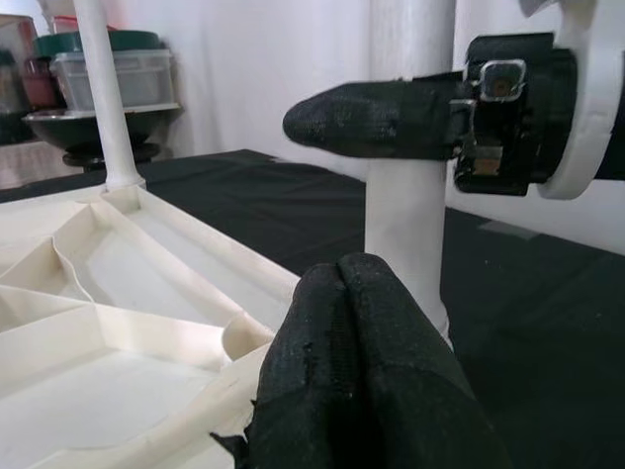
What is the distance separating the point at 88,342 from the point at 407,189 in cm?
20.9

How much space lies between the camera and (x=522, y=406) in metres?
0.21

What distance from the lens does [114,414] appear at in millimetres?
198

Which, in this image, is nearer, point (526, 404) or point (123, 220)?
point (526, 404)

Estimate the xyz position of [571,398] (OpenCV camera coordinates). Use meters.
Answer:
(0.139, 0.088, 0.212)

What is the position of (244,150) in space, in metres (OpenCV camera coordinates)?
(-0.142, -0.175, 0.844)

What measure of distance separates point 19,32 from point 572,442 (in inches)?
54.91

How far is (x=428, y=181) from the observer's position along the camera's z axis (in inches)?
5.99

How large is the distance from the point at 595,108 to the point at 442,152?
4.4 centimetres

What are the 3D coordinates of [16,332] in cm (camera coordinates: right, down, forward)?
(-16.7, 5.5, 22.5)

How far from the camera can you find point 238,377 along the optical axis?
0.19 metres

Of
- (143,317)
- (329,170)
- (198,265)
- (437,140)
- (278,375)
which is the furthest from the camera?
(329,170)

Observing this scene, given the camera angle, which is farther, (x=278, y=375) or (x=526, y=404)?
(x=526, y=404)

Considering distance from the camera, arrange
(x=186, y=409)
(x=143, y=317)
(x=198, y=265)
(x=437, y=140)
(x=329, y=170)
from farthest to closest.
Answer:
(x=329, y=170)
(x=198, y=265)
(x=143, y=317)
(x=186, y=409)
(x=437, y=140)

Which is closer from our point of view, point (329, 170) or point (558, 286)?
point (558, 286)

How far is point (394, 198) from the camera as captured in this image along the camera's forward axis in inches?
6.19

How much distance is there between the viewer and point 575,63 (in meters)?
0.12

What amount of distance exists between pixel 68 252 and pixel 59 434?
0.684 feet

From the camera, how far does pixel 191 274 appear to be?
286mm

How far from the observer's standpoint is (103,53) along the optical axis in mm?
452

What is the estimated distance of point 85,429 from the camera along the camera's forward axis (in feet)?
0.62

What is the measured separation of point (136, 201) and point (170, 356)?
0.32 m

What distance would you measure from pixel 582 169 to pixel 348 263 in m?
0.09
